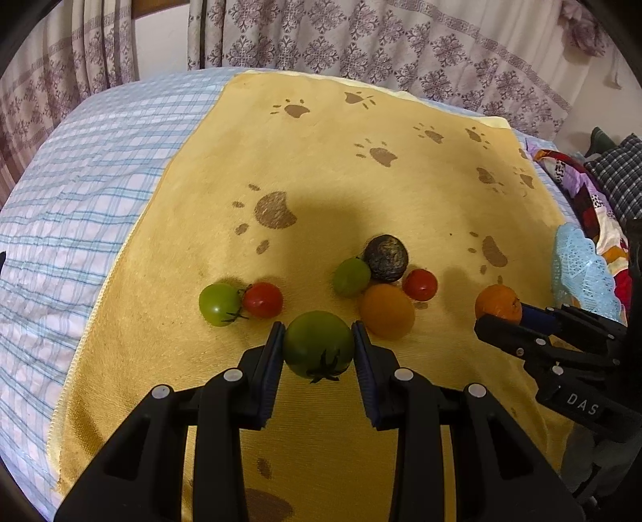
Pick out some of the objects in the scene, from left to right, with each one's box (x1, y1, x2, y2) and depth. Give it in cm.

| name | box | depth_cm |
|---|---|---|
| yellow paw print blanket | [49, 72, 570, 522] | 24.0 |
| red cherry tomato | [242, 282, 283, 318] | 15.9 |
| dark purple round fruit | [364, 234, 408, 283] | 19.4 |
| red cherry tomato | [402, 269, 438, 302] | 18.7 |

